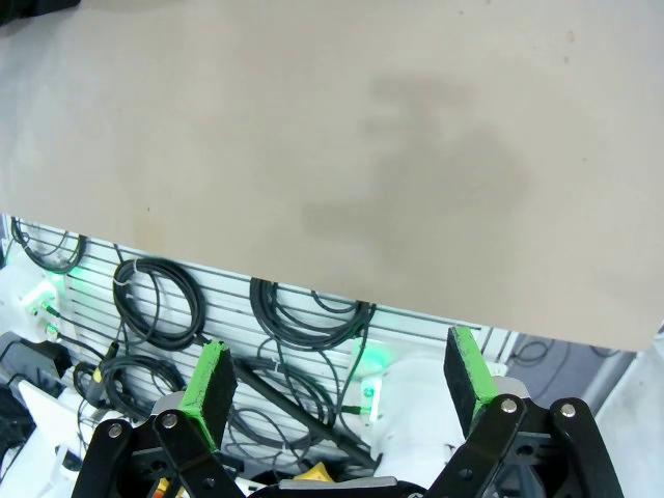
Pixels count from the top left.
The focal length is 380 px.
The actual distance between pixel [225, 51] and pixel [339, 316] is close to 385 mm.
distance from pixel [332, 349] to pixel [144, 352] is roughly 373 mm
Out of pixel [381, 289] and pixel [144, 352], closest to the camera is pixel [381, 289].
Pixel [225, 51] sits 292 mm from the camera.
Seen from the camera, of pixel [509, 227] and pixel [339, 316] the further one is pixel [339, 316].
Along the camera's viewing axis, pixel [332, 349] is 572 mm out.
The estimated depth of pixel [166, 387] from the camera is 687 mm.
